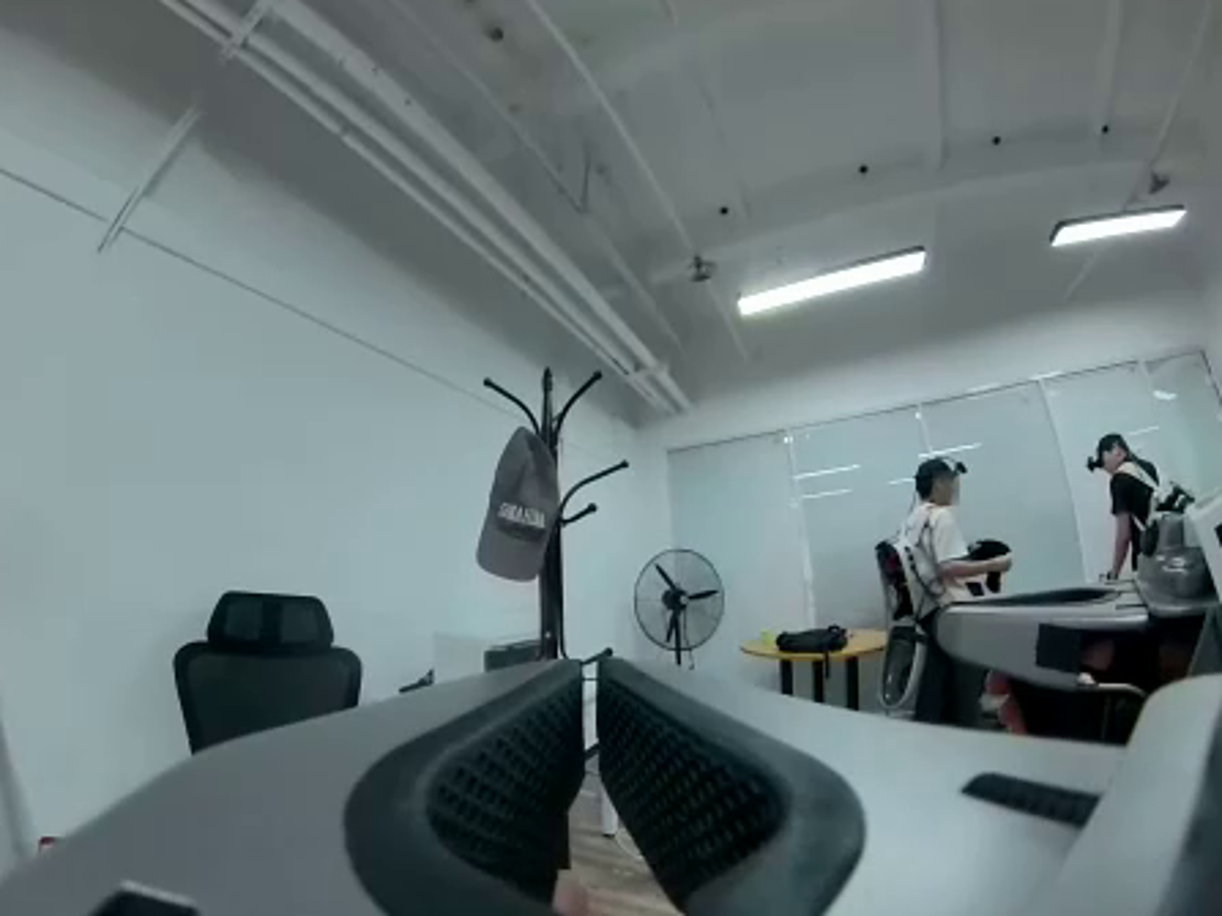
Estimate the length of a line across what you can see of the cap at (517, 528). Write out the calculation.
Physical size ≈ 27.7 cm
Edge pixels: (505, 578), (539, 440)
Size in pixels = √((539 − 505)² + (578 − 440)²) = 142 px
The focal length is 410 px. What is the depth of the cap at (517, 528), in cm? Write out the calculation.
Distance = focal length × physical size ÷ size in pixels = 410 × 27.7 ÷ 142 = 80.0 cm
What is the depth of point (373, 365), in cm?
166.3
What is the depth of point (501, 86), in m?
1.967
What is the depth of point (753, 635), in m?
3.260
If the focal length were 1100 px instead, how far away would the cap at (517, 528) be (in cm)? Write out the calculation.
Distance = focal length × physical size ÷ size in pixels = 1100 × 27.7 ÷ 142 = 214.6 cm
